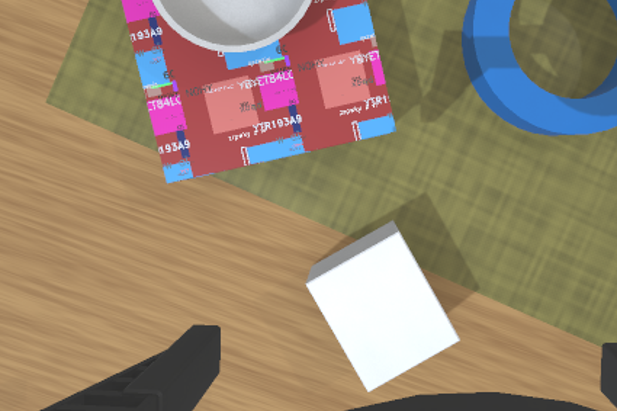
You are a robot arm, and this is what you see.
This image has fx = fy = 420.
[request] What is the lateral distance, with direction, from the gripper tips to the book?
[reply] Centering the tool tip on the book calls for a sideways translation of 2.6 in to the left.
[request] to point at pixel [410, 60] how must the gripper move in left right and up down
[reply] The horizontal and vertical correction to target pixel [410, 60] is 0.5 in to the right and 4.3 in up.
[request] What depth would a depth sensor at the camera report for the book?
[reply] From the viewpoint of this photo, the book is 8.4 in away.
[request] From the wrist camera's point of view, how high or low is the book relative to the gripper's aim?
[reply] In the gripper frame, the vertical correction needed to align with the book is 3.5 in up.
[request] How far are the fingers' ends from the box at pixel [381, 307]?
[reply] The gap from the gripper tips to the box is around 4.4 in.
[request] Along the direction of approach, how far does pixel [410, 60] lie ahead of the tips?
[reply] The gripper's remaining advance to be level with pixel [410, 60] is 5.6 in.
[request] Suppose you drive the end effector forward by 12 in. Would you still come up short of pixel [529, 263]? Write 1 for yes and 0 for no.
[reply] 0
